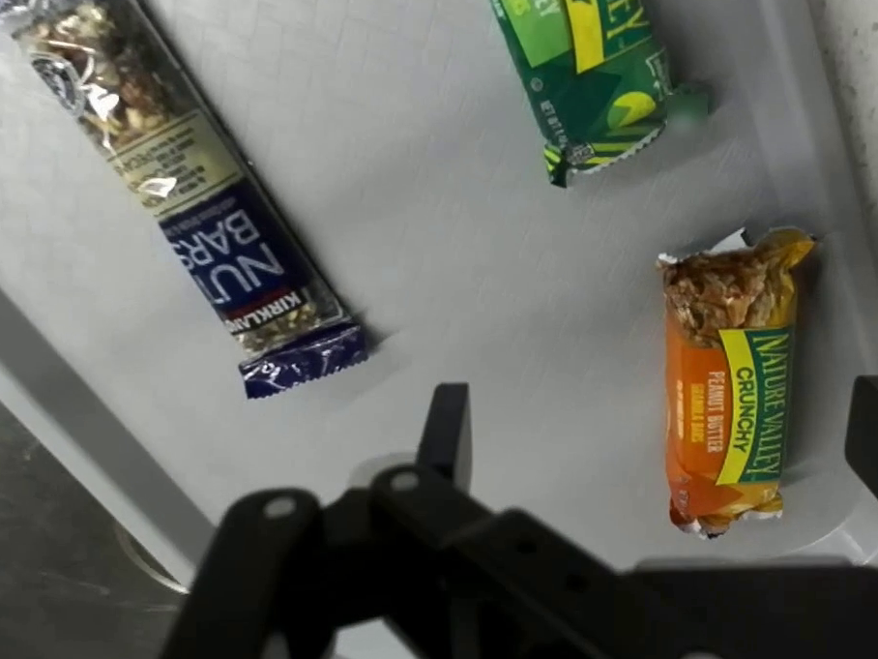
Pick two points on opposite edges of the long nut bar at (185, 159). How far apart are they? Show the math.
Real size ≈ 3.5 cm
Edges: (135, 195), (228, 130)
Size in pixels = √((228 − 135)² + (195 − 130)²) = 113 px
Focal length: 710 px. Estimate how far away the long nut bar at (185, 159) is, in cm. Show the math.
Distance from the camera = focal length × real size / size in pixels = 710 × 3.5 / 113 = 22.0 cm
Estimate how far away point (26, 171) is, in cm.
23.6
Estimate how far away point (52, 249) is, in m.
0.249
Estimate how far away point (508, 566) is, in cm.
8.6
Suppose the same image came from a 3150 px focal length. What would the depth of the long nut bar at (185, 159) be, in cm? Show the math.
Distance from the camera = focal length × real size / size in pixels = 3150 × 3.5 / 113 = 97.6 cm
